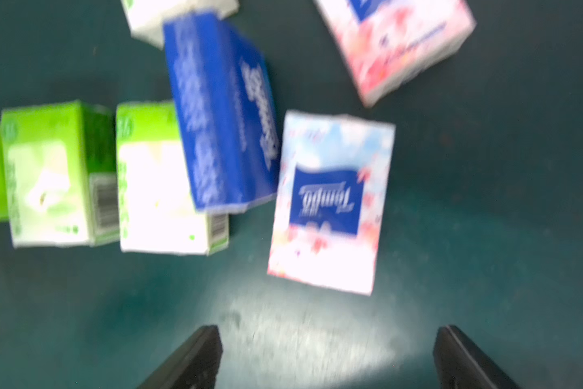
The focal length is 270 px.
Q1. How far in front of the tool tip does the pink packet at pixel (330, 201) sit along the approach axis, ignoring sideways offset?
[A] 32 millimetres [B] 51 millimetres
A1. [B]

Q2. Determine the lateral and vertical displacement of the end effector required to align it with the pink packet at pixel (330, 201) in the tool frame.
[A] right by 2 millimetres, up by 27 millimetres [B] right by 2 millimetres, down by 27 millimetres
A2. [A]

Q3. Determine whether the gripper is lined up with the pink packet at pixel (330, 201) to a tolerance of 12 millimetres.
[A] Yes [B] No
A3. [B]

